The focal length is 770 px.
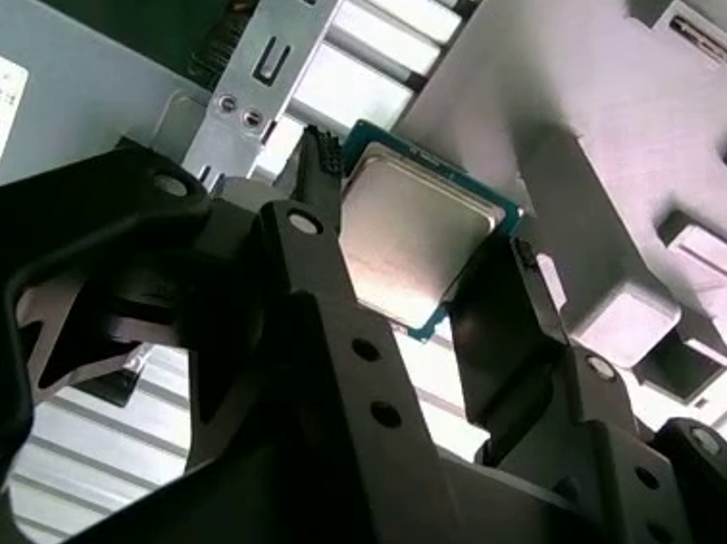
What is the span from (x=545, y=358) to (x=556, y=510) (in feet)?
0.132

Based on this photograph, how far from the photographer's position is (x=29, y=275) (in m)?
0.084

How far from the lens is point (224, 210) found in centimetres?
11.9

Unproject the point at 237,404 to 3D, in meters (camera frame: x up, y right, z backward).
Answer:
(-0.018, -0.017, -0.102)

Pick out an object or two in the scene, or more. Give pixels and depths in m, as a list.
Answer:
- cpu [416, 247]: 0.154 m

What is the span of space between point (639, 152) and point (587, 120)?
1.25 inches

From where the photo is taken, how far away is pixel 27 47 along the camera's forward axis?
0.630 ft

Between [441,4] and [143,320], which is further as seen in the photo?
[441,4]

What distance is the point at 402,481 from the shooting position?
0.244 ft

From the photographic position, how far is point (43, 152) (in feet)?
0.679

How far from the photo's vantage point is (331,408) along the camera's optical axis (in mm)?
81

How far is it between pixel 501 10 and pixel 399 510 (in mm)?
302

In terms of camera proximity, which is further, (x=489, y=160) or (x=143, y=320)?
(x=489, y=160)

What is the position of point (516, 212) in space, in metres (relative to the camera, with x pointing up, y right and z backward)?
(0.012, 0.030, -0.150)

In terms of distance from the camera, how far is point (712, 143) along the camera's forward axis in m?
0.364

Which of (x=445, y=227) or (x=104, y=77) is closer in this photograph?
(x=445, y=227)

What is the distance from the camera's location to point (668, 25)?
31.3cm

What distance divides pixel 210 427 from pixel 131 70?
0.397 ft
